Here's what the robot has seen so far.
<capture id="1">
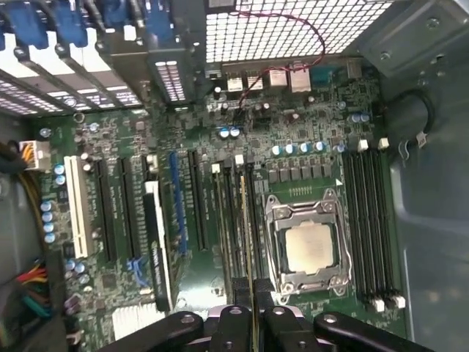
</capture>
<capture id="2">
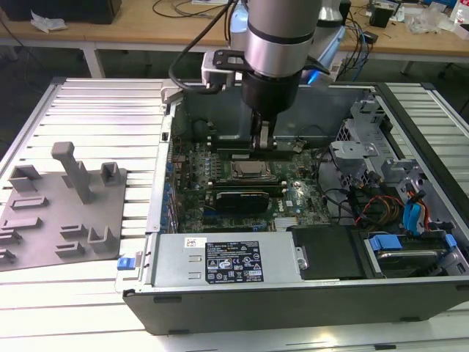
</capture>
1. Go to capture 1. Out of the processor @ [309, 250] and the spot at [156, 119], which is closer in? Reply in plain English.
Depth-wise, of the processor @ [309, 250] and the spot at [156, 119], the nearer is the spot at [156, 119].
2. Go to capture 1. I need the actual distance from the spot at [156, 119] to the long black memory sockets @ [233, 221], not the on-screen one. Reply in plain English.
Going straight from the spot at [156, 119] to the long black memory sockets @ [233, 221] covers 11.9 cm.
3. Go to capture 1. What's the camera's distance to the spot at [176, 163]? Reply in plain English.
Along the camera's viewing axis, the spot at [176, 163] is 26.4 cm out.
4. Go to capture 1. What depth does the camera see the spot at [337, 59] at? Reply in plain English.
Along the camera's viewing axis, the spot at [337, 59] is 24.6 cm out.
